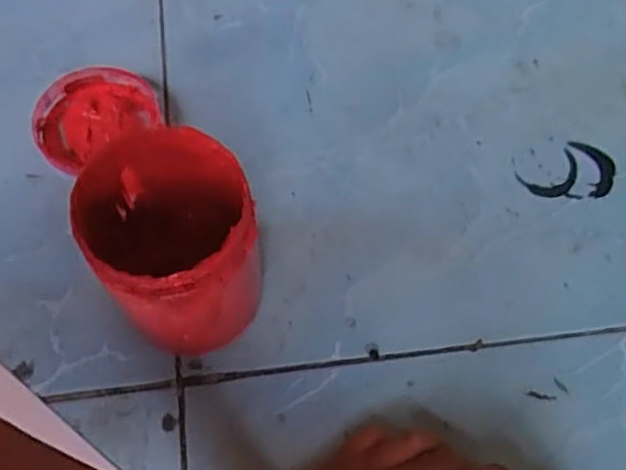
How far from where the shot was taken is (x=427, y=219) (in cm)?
47.0

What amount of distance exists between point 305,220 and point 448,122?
136 mm

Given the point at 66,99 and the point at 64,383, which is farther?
the point at 66,99

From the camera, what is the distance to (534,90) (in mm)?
520

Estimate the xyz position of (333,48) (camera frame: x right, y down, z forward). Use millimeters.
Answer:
(16, -147, 523)

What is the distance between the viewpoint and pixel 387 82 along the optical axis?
51.1cm

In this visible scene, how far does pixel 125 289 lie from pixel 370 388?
178 mm

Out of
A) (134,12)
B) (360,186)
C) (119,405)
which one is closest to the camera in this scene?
(119,405)

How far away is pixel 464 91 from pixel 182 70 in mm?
220

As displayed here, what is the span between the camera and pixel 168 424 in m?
0.404

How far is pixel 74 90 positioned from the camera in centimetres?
49.7

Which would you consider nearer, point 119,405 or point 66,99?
point 119,405

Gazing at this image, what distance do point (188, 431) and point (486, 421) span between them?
7.28 inches

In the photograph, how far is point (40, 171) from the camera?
47.6 centimetres

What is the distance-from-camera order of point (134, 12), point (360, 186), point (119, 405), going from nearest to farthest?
point (119, 405), point (360, 186), point (134, 12)

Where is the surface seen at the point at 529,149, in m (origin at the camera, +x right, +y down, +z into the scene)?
(0.163, -0.065, 0.498)

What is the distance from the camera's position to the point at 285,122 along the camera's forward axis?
1.637 feet

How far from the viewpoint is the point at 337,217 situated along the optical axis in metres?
0.472

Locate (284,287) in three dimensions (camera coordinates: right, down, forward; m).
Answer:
(-0.019, 0.035, 0.446)

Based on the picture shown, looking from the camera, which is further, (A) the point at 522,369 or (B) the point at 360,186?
(B) the point at 360,186

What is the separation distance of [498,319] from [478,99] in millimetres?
178

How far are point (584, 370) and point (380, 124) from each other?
22.3cm

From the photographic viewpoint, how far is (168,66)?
1.691 feet
